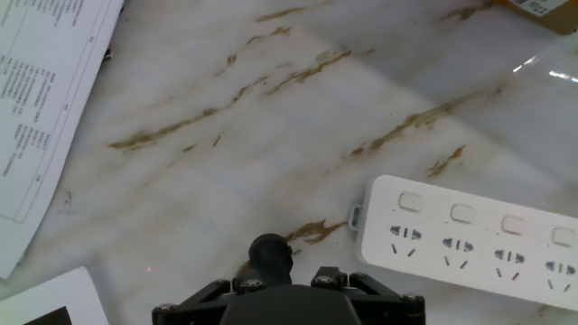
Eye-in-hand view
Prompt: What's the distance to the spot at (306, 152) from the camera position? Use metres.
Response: Around 0.359 metres.

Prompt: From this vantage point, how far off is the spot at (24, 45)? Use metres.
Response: Around 0.358 metres.

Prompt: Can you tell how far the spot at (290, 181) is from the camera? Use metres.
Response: Around 0.354 metres.

